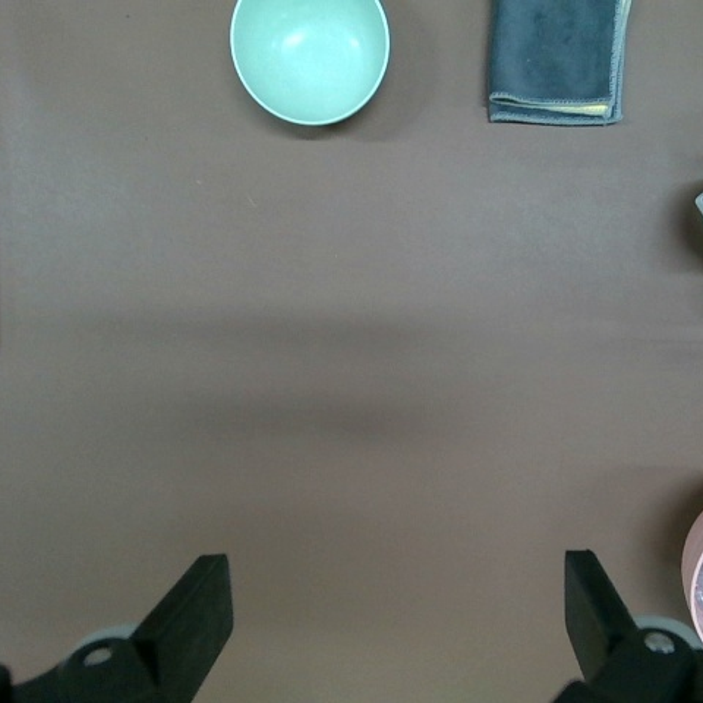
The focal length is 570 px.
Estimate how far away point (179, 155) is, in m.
0.54
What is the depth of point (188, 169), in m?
0.55
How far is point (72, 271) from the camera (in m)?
0.56
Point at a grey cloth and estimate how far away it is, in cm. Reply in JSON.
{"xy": [558, 50], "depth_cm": 50.8}
